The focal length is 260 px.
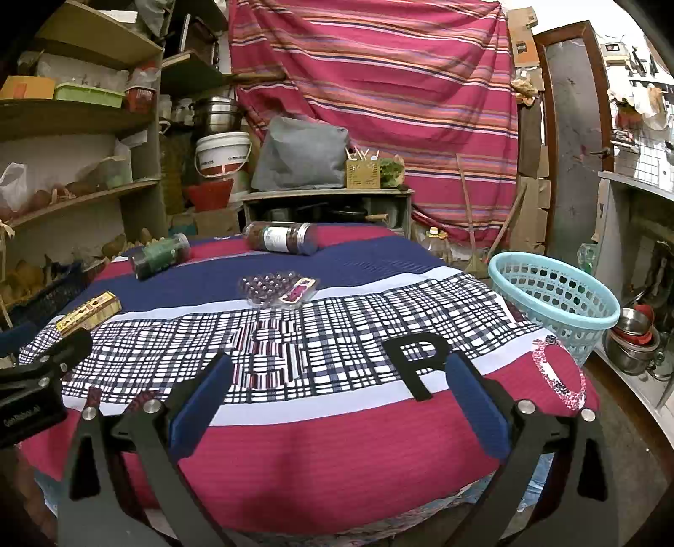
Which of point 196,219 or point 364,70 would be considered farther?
point 364,70

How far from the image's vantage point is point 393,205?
3.789 feet

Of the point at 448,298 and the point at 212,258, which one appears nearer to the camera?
the point at 448,298

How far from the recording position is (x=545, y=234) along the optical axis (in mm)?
1406

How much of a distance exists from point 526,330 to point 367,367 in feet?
0.580

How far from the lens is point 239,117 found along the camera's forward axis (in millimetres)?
1137

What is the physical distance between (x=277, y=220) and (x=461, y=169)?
1.206 m

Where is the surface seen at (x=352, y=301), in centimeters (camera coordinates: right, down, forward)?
(1.7, 3.0, 30.8)

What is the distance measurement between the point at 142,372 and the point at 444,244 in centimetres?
149.6

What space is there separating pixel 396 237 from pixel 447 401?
0.387m

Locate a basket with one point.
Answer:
(555, 303)

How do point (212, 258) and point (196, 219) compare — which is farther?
point (196, 219)

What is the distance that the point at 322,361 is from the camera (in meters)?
0.215

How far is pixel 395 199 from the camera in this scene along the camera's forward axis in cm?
114.3

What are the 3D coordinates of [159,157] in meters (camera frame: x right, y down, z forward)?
(-0.750, -0.498, 0.816)

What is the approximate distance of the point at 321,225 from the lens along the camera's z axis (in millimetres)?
593

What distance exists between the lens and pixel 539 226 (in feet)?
4.738

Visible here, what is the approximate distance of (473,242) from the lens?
1.548 m
